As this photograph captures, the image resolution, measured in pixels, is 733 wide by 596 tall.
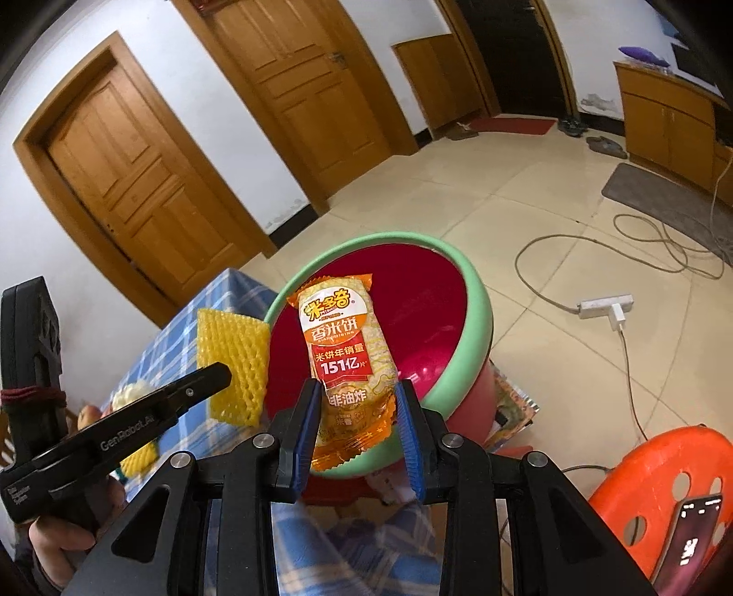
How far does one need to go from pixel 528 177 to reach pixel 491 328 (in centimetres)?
139.2

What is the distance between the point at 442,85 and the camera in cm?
166.4

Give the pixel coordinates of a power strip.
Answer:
(605,310)

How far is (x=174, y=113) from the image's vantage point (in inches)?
40.36

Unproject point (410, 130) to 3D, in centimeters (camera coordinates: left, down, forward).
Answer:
(-37.4, -137.0, 178.6)

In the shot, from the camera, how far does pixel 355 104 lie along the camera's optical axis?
170.5 centimetres

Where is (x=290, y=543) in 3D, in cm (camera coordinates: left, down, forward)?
(4.1, 13.3, 12.1)

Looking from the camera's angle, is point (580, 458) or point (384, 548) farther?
point (580, 458)

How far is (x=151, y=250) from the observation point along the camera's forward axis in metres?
1.54

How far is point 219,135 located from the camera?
1237 millimetres

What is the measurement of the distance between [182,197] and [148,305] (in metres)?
0.74

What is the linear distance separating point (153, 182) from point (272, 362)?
6.027 feet

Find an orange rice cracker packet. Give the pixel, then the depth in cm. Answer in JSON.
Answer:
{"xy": [346, 349], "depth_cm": 12.6}

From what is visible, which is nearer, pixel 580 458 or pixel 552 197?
pixel 580 458

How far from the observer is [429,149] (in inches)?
72.15

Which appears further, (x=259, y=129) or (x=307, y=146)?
(x=307, y=146)

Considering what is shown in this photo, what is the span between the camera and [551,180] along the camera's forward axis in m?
1.03

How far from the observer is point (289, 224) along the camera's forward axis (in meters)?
1.75

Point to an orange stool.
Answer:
(664, 486)

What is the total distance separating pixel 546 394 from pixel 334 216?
1.54 meters
